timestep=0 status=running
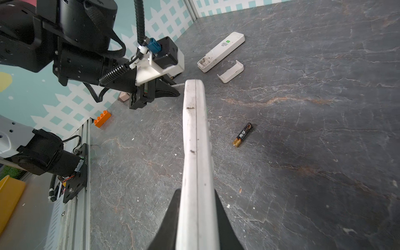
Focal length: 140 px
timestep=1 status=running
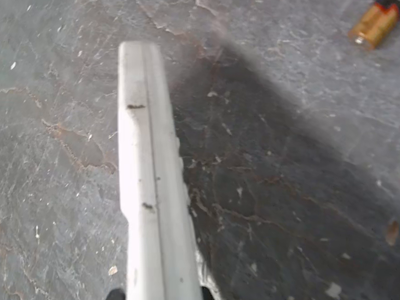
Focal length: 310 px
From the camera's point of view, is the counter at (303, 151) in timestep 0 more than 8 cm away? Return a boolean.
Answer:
true
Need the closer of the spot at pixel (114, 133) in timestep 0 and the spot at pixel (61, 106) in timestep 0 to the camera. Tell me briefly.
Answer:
The spot at pixel (114, 133) in timestep 0, it seems.
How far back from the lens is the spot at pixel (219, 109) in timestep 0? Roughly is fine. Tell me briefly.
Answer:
Around 29 cm.
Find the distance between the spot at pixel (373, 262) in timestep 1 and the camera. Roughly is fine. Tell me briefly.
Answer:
Roughly 11 cm from the viewpoint.
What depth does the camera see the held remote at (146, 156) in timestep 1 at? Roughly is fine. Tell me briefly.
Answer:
Maybe 10 cm.
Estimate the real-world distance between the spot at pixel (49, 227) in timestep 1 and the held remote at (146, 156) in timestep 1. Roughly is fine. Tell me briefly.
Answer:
Roughly 13 cm in a straight line.
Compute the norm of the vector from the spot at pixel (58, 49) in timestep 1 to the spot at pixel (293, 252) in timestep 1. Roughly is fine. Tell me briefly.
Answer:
Around 22 cm, point to point.
